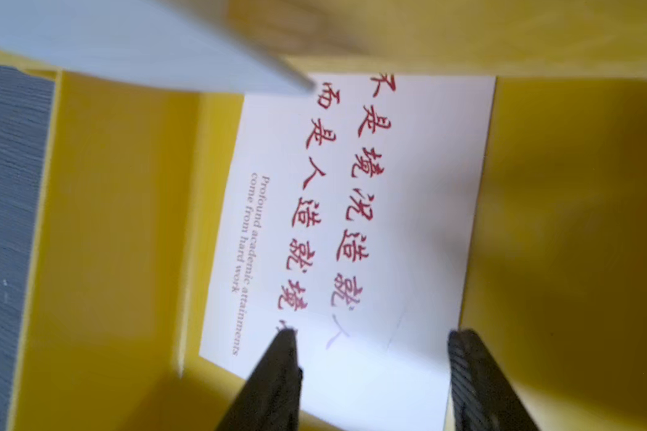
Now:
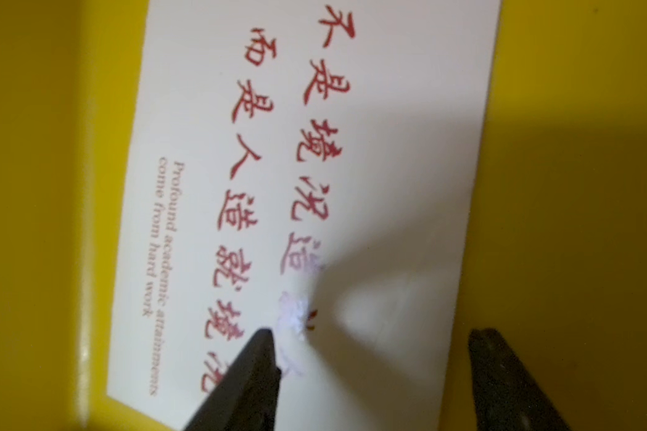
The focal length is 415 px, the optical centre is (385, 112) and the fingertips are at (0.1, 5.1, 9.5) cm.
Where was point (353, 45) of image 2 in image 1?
[394, 95]
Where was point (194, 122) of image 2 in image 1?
[278, 148]
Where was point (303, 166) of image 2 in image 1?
[356, 180]
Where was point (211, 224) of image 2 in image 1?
[287, 222]
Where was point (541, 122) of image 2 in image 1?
[522, 174]
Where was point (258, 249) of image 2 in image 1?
[321, 241]
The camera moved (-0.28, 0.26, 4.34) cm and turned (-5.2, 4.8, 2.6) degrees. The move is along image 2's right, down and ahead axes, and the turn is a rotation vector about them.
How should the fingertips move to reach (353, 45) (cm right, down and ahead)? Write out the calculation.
Same point in image 1: (394, 95)
Lens distortion: small, but non-square pixels can throw off triangulation
Estimated depth ≈ 10.7 cm
Right of the camera = (x − centre x) × depth / focal length = (353 − 385) × 10.7 / 415 = -0.8 cm
Down from the camera = (y − centre y) × depth / focal length = (45 − 112) × 10.7 / 415 = -1.7 cm
From the fingertips = (right, down, depth) − fingertips = (-0.8, -1.7, 10.7) − (0.1, 5.1, 9.5) = (-0.9, -6.8, 1.2) cm
Is that point where the fingertips would close? no
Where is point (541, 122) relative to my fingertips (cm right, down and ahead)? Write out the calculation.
Same point in image 1: (522, 174)
Lens distortion: small
Corrected for the turn = (522, 174) rotated by (5.2, -4.8, -2.6) degrees = (485, 130)
Parallax in x = 485 − 541 = -56 px
Pixels from centre = 485 − 385 = 100 px
Depth = (focal length × move right − pixels from centre × move ahead) / parallax = (415 × (-0.28) − 100 × 4.34) / (-56) = (-116.2 − 434) / (-56) = -550.2 / (-56) = 9.8 cm
Right of the camera = (x − centre x) × depth / focal length = (541 − 385) × 9.8 / 415 = 3.7 cm
Down from the camera = (y − centre y) × depth / focal length = (122 − 112) × 9.8 / 415 = 0.2 cm
From the fingertips = (right, down, depth) − fingertips = (3.7, 0.2, 9.8) − (0.1, 5.1, 9.5) = (3.6, -4.9, 0.3) cm
Is that point where the fingertips would close? no
